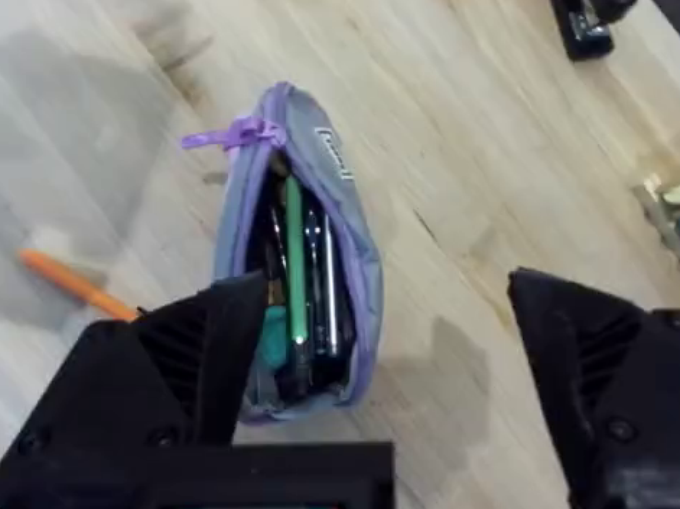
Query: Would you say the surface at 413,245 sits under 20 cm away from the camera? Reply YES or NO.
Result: NO.
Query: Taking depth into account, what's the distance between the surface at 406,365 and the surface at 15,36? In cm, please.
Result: ~36.7 cm.
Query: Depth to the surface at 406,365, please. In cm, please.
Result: ~38.9 cm.
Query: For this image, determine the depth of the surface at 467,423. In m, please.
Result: ~0.387 m.
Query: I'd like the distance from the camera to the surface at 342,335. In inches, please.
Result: ~13.4 in.
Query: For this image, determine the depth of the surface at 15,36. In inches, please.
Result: ~15.5 in.
